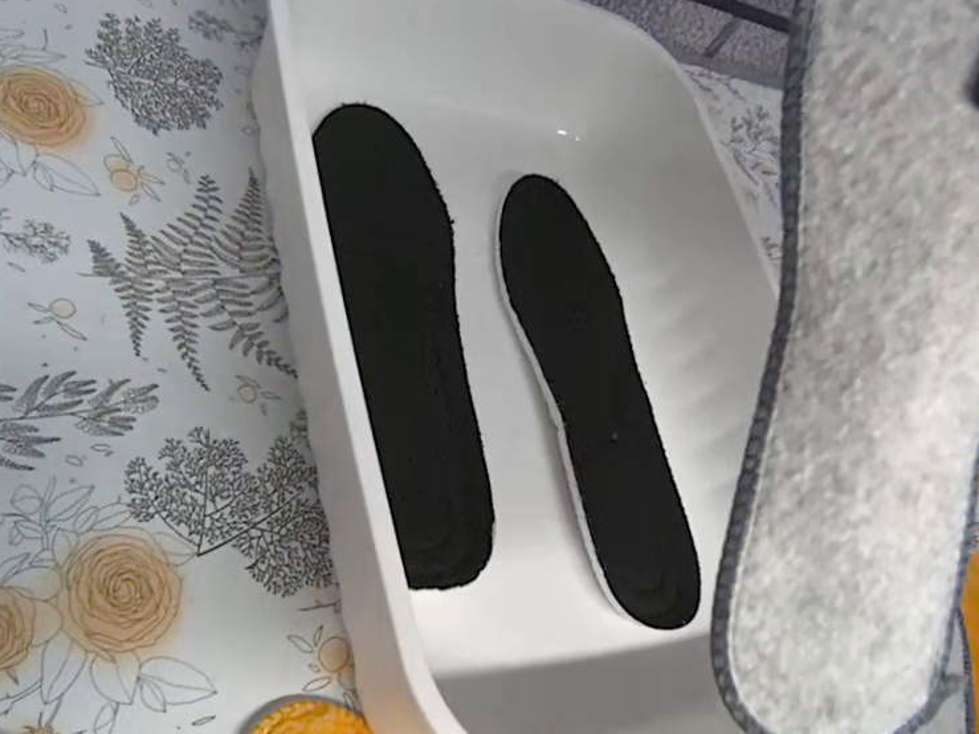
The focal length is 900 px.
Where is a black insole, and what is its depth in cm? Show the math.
Location: (378, 186)
Edge pixels: (364, 105), (463, 583)
Apparent size = sqrt((463 - 364)^2 + (583 - 105)^2) = 488 px
Real size ≈ 22.4 cm
Distance = focal length * real size / apparent size = 900 * 22.4 / 488 = 41.3 cm
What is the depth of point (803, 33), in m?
0.215
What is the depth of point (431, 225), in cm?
42.0
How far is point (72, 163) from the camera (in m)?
0.360
